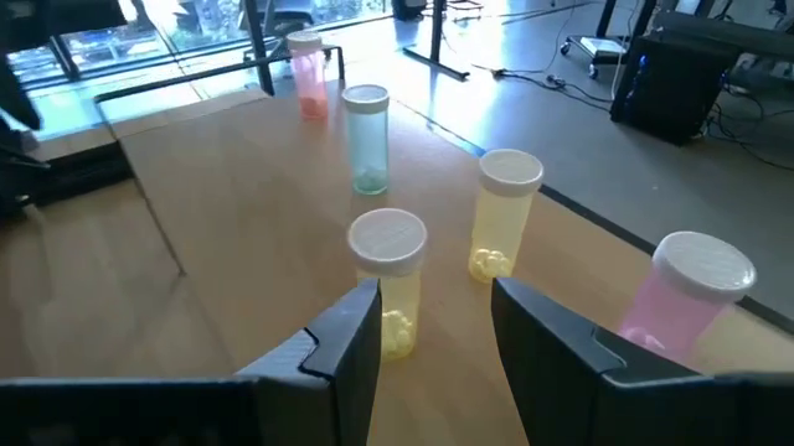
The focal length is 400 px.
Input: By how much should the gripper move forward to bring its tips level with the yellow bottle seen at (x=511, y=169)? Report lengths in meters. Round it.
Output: Approx. 0.07m.
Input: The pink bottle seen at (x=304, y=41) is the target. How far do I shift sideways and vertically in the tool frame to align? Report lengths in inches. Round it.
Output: 3in to the left / 3in up.
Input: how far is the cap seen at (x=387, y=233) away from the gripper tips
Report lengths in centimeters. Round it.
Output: Approx. 4cm.
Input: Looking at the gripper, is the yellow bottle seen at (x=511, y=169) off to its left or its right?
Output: Right.
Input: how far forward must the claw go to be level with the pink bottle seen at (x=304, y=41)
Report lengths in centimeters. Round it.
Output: Approx. 23cm.
